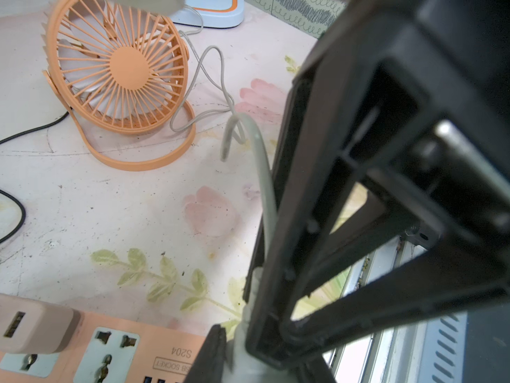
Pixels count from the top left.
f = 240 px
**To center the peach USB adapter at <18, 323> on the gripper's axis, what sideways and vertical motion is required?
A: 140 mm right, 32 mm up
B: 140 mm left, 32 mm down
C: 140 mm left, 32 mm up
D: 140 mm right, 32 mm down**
B

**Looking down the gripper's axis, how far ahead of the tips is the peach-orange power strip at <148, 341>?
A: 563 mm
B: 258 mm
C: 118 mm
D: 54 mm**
D

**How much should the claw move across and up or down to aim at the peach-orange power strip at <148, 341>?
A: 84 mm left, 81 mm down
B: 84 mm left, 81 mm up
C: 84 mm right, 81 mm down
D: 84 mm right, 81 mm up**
A

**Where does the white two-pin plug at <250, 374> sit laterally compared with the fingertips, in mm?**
2 mm left

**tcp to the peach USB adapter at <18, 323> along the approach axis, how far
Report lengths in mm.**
31 mm

